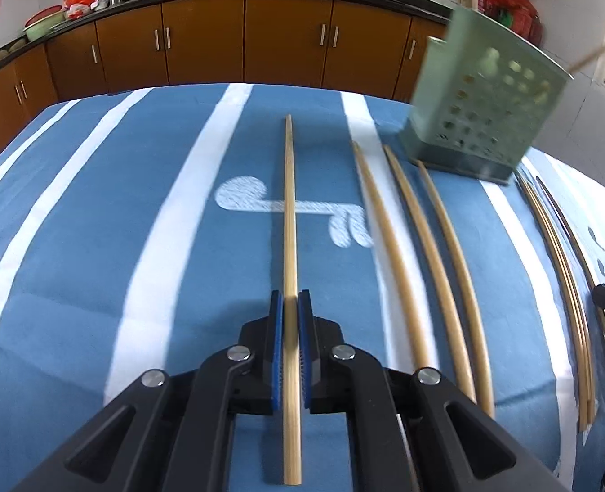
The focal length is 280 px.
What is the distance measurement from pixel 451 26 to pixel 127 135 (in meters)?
0.291

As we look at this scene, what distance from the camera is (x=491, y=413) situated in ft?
0.330

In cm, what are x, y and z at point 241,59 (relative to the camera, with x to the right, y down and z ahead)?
(-27.8, -86.2, 104.9)

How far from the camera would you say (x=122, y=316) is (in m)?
0.117

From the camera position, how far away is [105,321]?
0.114 meters

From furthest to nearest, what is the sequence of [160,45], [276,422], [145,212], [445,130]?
[160,45]
[445,130]
[145,212]
[276,422]

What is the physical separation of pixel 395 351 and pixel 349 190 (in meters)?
0.114

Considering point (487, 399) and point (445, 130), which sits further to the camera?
point (445, 130)

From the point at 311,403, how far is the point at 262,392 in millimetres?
13

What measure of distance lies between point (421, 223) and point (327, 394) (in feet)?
0.463

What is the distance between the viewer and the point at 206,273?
140 mm

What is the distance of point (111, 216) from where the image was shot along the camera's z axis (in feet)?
0.504

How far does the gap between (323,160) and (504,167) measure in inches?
7.44

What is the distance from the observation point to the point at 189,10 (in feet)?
2.623

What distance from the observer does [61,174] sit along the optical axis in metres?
0.172

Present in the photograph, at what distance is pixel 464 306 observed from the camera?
0.470 ft

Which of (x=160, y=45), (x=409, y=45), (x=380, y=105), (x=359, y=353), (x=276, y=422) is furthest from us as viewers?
(x=409, y=45)

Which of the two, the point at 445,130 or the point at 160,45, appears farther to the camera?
the point at 160,45

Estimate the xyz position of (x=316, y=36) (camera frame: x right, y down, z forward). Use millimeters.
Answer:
(76, -937, 983)

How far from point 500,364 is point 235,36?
1.364 m

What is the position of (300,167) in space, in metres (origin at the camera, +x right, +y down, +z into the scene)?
(-0.001, -0.058, 0.200)

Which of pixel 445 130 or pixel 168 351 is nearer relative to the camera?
pixel 168 351

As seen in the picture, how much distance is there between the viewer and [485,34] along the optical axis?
0.115 m
